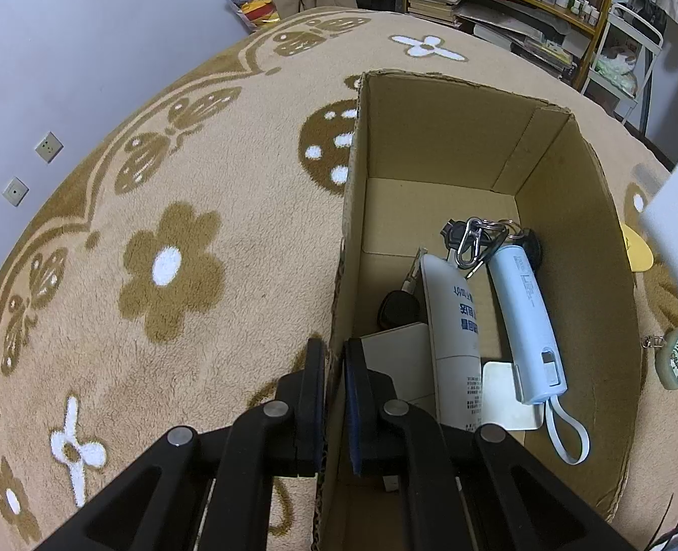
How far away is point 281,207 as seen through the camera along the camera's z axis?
0.25 m

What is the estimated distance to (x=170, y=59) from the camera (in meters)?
0.83

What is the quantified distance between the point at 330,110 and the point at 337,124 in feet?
0.08

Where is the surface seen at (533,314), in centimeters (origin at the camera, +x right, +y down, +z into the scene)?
(12.2, 2.5, 16.7)

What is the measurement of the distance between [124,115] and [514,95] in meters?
1.24

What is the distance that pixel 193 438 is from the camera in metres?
0.07

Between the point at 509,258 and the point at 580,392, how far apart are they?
0.10 meters

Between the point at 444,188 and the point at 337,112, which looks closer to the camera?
the point at 444,188

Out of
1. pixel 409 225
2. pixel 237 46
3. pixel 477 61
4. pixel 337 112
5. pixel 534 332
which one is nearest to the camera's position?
pixel 534 332

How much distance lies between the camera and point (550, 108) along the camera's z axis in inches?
5.66

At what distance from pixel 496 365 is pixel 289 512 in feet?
0.56

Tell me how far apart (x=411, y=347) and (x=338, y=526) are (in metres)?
0.13

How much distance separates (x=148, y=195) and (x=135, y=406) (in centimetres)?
20.6

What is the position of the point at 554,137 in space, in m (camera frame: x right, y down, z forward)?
(0.150, -0.094, 0.162)

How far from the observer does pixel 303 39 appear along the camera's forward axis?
1.249 ft

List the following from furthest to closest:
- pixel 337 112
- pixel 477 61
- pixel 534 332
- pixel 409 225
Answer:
1. pixel 477 61
2. pixel 337 112
3. pixel 409 225
4. pixel 534 332

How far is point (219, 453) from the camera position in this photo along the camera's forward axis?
6.7cm

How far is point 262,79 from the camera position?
0.33 m

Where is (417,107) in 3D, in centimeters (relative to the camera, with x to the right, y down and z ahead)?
(5.0, -10.6, 17.2)

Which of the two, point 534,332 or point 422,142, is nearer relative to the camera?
point 534,332

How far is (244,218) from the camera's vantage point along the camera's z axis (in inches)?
9.74

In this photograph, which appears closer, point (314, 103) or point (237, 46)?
point (314, 103)

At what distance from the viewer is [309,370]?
3.92 inches
